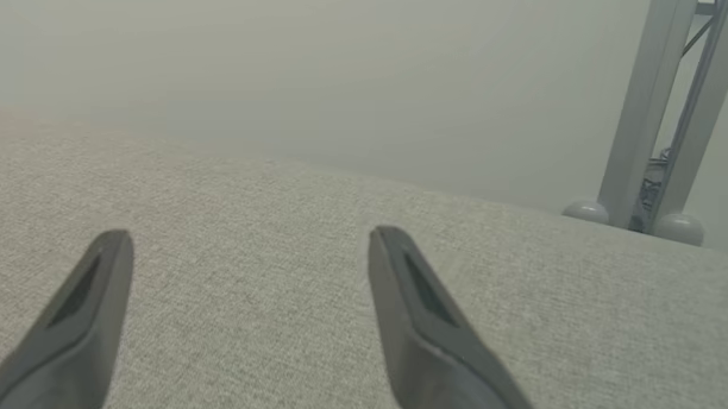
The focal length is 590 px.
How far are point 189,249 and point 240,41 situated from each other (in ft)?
1.399

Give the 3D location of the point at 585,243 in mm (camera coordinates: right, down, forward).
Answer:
(98, 17, 292)

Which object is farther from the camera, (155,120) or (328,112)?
(155,120)

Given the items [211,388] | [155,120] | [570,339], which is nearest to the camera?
[211,388]

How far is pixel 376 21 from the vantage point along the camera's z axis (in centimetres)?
57.1

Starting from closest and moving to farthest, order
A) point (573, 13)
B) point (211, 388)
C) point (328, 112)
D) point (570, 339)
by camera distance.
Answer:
point (211, 388) → point (570, 339) → point (573, 13) → point (328, 112)

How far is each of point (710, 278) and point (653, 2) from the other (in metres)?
0.315

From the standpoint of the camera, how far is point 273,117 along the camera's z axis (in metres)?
0.650

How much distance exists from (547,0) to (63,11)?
0.545 m

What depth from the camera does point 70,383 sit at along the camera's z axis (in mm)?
72

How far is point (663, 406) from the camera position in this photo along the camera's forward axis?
0.645 feet

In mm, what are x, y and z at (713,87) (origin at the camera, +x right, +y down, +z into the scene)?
(276, -95, 532)

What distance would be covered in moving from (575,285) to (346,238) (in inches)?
3.66

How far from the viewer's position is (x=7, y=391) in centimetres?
6.5

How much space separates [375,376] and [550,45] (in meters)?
0.426

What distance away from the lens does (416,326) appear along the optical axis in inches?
3.32

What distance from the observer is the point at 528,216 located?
0.314 m

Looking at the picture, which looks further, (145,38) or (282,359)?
(145,38)

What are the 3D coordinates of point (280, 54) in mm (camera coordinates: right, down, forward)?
(-89, -159, 614)

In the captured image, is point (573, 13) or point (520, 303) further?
point (573, 13)

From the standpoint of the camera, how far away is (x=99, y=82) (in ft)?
2.299

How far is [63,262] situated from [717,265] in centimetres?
28.1

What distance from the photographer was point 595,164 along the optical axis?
22.83 inches
